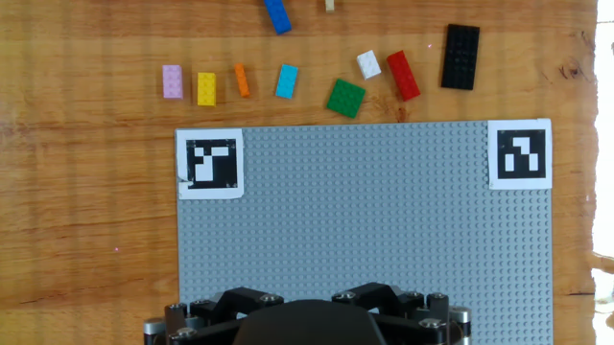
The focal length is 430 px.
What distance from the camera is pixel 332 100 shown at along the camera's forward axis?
439 mm

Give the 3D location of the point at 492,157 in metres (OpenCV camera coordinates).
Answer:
(0.186, -0.022, 0.444)

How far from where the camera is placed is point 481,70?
0.445 m

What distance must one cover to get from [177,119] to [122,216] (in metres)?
0.114

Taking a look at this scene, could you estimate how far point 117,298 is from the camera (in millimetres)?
444

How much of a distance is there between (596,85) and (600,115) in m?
0.031

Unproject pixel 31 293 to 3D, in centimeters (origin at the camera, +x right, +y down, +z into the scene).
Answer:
(-28.5, 11.8, 44.2)

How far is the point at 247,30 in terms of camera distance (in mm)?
440

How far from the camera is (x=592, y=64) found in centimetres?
44.7

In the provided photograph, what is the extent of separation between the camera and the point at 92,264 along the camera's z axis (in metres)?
0.443

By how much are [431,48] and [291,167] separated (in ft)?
0.615

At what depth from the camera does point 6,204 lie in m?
0.440

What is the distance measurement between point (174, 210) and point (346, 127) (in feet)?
0.642

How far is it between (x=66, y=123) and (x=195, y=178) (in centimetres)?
14.1

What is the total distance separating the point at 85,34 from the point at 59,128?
9.8 centimetres

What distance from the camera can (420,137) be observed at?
0.444 metres

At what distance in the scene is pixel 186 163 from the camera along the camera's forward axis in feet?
1.439

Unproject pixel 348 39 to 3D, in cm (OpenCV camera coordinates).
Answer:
(3.9, -14.2, 44.2)
